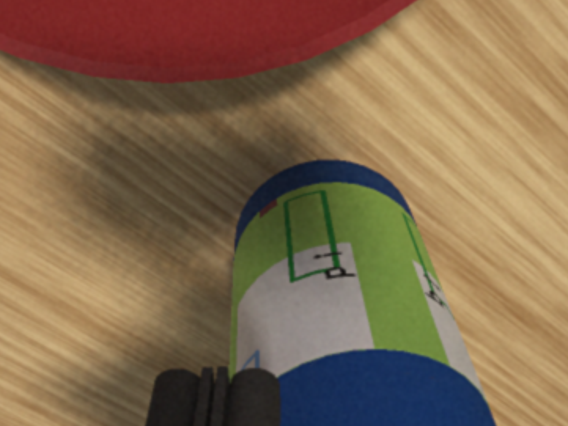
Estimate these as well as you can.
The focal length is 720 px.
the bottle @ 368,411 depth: 114mm
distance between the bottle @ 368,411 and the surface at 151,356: 130mm
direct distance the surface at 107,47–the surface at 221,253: 85mm
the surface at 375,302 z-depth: 139mm
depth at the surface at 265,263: 165mm
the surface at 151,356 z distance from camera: 230mm
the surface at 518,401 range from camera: 246mm
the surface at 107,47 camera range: 141mm
